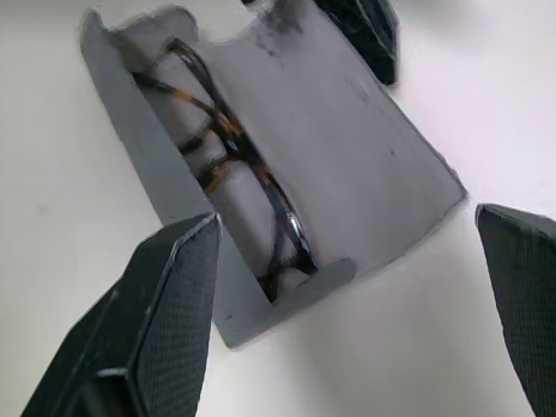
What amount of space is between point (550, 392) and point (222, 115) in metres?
0.19

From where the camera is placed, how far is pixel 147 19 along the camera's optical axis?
0.23 metres

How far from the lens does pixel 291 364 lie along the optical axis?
0.599 feet

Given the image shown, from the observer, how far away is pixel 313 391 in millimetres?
179

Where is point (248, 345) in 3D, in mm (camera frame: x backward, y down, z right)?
(-183, 53, -11)

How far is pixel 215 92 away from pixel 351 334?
0.13m

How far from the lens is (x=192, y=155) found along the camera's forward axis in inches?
8.79

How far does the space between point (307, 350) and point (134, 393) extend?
13.3 cm

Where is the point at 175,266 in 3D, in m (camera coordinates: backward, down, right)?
(-0.076, 0.009, -0.016)

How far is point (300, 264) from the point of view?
0.669ft

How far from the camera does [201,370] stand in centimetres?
8.7

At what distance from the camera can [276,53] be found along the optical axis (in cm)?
24.1

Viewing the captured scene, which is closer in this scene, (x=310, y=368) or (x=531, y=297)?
(x=531, y=297)

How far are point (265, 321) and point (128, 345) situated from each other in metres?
0.12

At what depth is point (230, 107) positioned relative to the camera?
0.24 metres

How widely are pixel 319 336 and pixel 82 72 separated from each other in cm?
16.9

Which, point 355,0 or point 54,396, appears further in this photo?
point 355,0

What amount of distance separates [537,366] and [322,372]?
0.12m

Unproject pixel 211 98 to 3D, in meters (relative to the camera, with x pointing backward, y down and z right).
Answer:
(-0.235, -0.054, -0.033)

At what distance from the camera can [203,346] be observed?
3.43 inches

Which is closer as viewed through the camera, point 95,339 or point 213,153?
point 95,339
